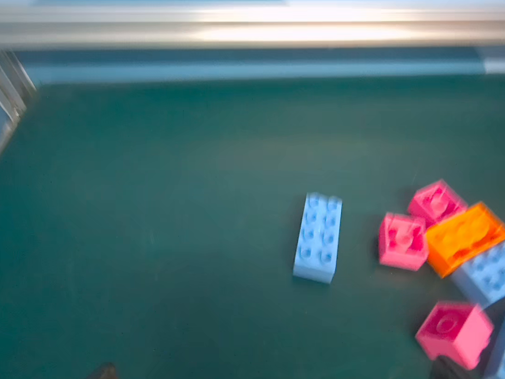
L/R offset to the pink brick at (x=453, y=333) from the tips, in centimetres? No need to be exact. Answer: 12 cm right
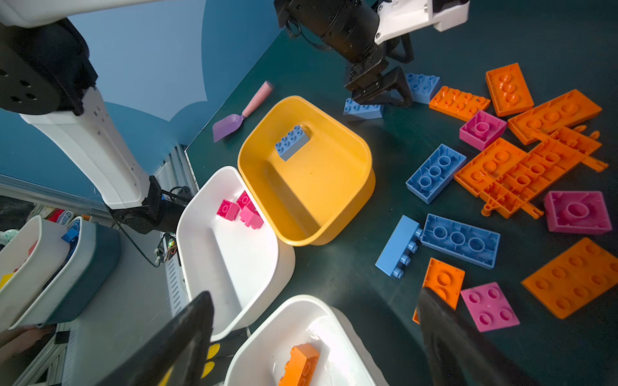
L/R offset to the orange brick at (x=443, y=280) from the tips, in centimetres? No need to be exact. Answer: 14 cm right
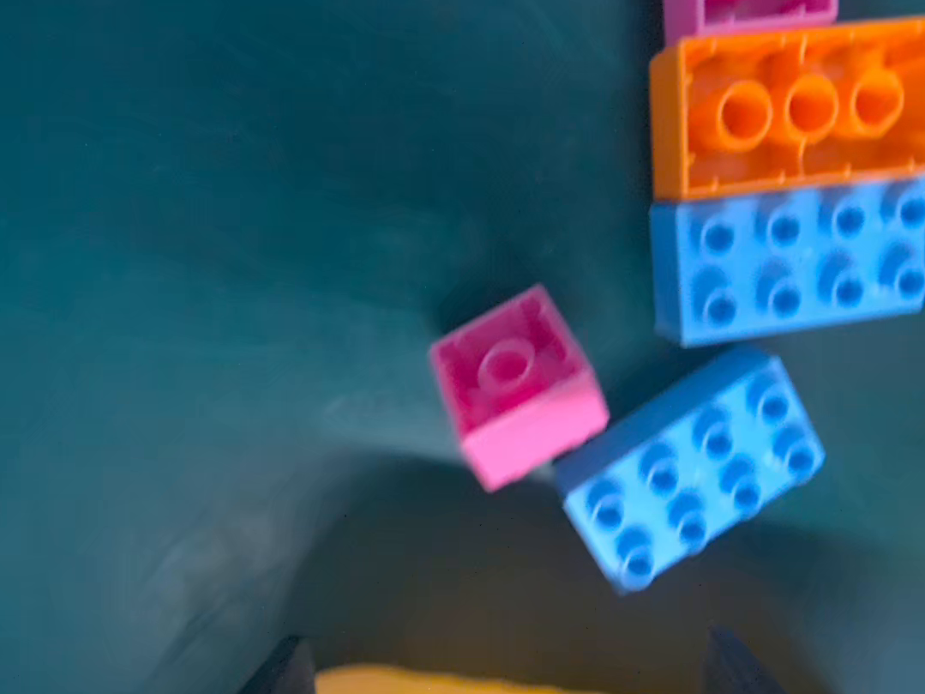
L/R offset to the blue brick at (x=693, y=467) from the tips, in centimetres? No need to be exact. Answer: 5 cm right
